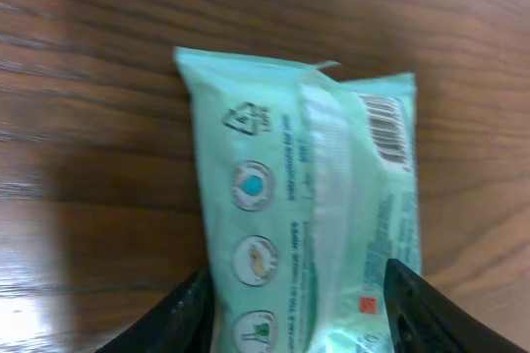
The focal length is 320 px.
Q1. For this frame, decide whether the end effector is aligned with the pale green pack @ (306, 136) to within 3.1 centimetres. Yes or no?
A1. No.

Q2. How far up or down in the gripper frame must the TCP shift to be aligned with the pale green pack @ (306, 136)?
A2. Up by 4.5 centimetres.

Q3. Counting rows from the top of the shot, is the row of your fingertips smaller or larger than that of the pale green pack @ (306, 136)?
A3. Larger.

